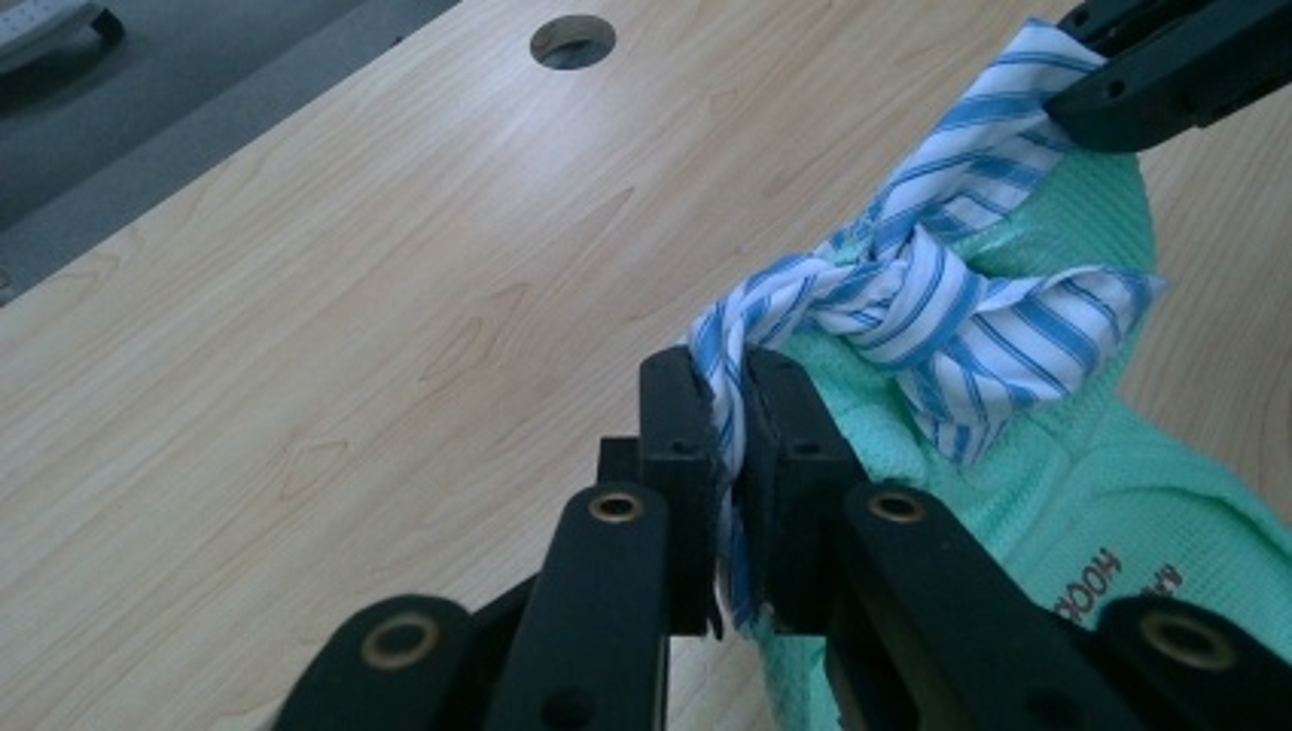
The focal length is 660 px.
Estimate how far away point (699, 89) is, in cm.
34.6
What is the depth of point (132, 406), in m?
0.280
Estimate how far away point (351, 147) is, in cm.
34.5
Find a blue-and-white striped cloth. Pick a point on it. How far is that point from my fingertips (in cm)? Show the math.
Where the fingertips would meet: pixel (702, 409), depth ≈ 11.4 cm
Blue-and-white striped cloth: pixel (988, 345), depth ≈ 10.7 cm
Ahead = object depth − fingertip depth = 10.7 − 11.4 = -0.7 cm
Right of the fingertips ≈ 4.6 cm
Down from the fingertips ≈ -1.1 cm
Straight-line distance = √(ahead² + right² + down²) = √((-0.7)² + 4.6² + (-1.1)²) = 4.8 cm
